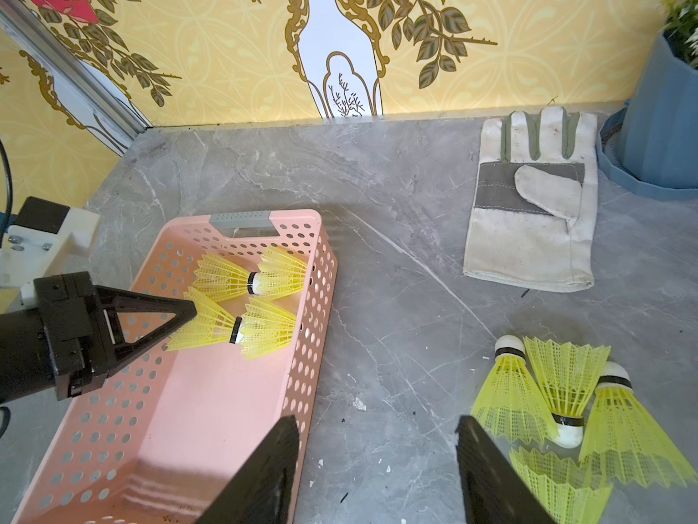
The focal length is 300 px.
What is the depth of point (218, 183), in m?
0.519
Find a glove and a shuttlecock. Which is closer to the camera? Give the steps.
Glove: pixel (534, 210), depth: about 35.3 cm
Shuttlecock: pixel (630, 452), depth: about 20.6 cm
Comparison: 20.6 < 35.3
Answer: shuttlecock
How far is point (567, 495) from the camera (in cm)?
19.8
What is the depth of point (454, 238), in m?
0.362
